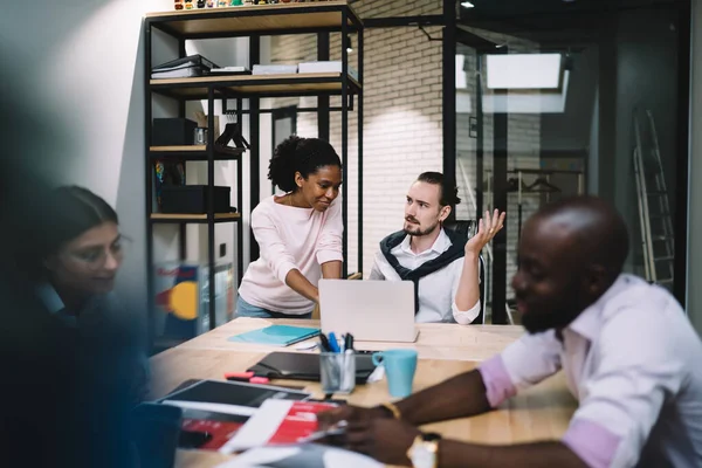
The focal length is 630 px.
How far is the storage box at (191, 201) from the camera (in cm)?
309.4
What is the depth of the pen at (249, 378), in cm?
137.3
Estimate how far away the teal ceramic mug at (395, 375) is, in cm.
127.4
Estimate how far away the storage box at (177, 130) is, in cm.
314.3
